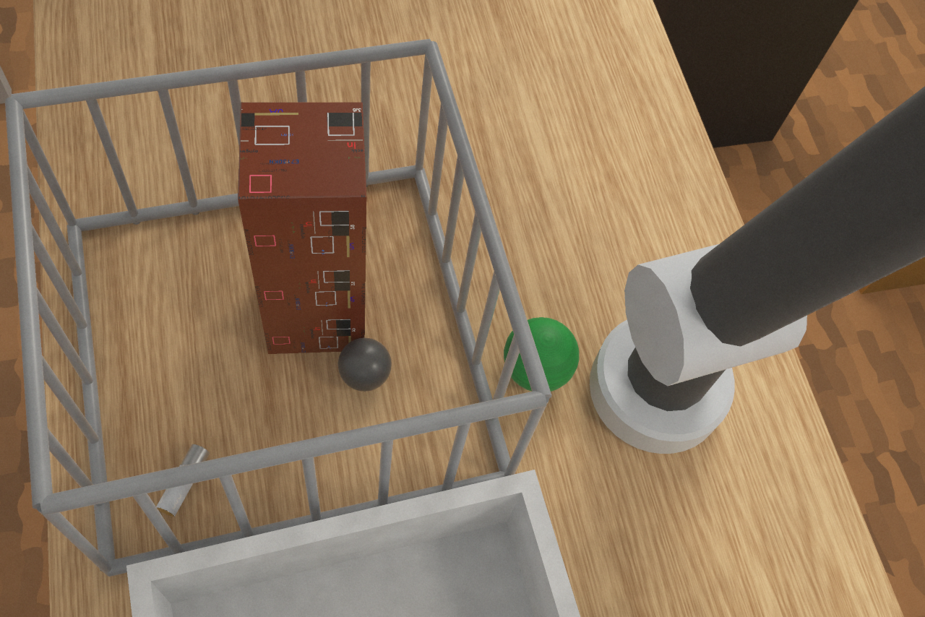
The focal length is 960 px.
Which object lies further away from the lens, the ball at <364, 364> or the box at <305, 221>?

the ball

What depth would a depth sensor at the camera report for pixel <921, 228>?

roughly 398mm

Determine whether pixel <892, 175> is positioned farther from the camera than the battery at <180, 493>.

no

How far are the ball at <364, 364> and pixel <921, 228> from each other?

roughly 402mm

Is the gap between the camera and pixel <699, 553> smaller than 500mm?

no

When you look at this picture and think about how far things are from the camera, which would you say is nearer, pixel <390, 406> or pixel <387, 459>?

pixel <387, 459>

